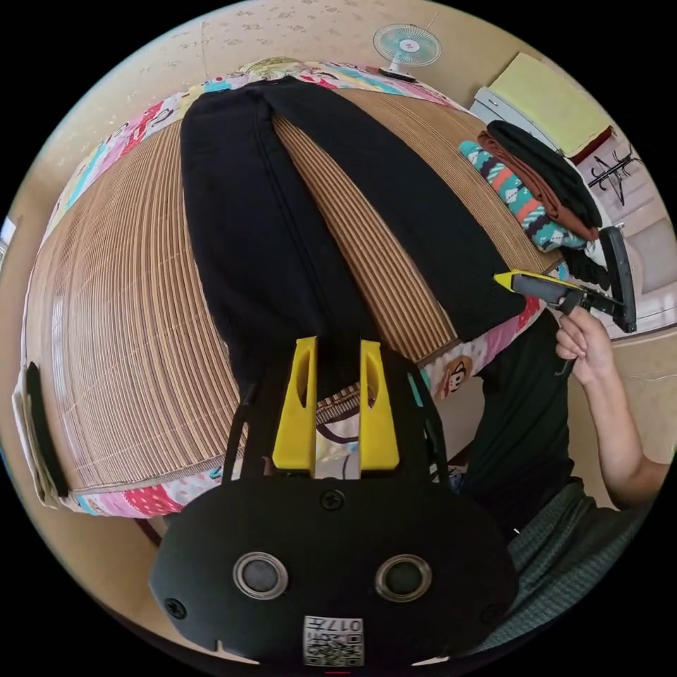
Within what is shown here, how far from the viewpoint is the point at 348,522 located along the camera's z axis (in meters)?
0.040

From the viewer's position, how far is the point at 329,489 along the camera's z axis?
0.158 ft

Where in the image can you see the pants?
(268, 226)

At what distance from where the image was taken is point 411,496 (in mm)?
46

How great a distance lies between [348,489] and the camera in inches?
1.90

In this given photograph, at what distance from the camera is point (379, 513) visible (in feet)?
0.140

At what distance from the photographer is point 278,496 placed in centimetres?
4.6

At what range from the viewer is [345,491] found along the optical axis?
0.048 m
